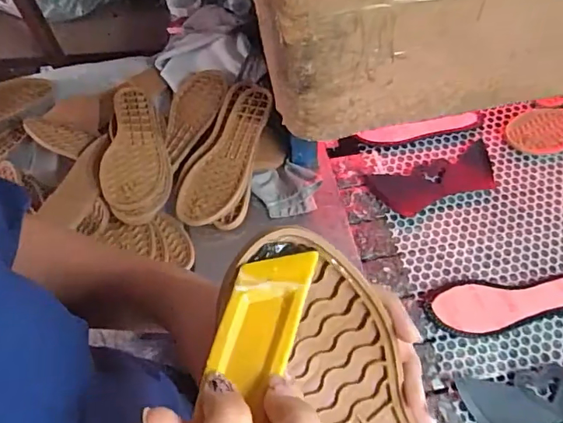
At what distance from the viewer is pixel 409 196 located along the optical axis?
75.0 centimetres

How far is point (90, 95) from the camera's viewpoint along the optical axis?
2.751 feet

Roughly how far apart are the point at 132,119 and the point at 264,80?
223 millimetres

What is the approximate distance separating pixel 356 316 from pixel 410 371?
47 mm

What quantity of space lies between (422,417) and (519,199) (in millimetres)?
584

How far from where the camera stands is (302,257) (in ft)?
0.733

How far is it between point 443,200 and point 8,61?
980 mm

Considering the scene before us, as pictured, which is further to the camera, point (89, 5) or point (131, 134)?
point (89, 5)

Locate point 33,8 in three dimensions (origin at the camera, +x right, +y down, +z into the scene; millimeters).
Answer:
(-495, -403, 938)

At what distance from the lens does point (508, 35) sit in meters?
0.548

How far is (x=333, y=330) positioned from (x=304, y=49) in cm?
36.8

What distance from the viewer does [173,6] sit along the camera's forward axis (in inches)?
37.23

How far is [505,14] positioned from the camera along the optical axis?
522mm

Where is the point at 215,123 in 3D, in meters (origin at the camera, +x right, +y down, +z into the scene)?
(-0.106, -0.140, 0.749)

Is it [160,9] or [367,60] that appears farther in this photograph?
[160,9]

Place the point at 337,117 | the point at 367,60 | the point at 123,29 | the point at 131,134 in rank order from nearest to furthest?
the point at 367,60 → the point at 337,117 → the point at 131,134 → the point at 123,29

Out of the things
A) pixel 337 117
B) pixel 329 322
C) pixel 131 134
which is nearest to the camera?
pixel 329 322

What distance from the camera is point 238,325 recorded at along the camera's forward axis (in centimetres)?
20.6

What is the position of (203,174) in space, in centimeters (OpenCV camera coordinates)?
(-11.8, -5.6, 70.9)

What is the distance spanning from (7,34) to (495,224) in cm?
120.0

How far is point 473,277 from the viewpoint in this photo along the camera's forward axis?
68.5 centimetres

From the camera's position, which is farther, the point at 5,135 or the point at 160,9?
the point at 160,9

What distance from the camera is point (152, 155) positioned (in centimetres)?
70.5
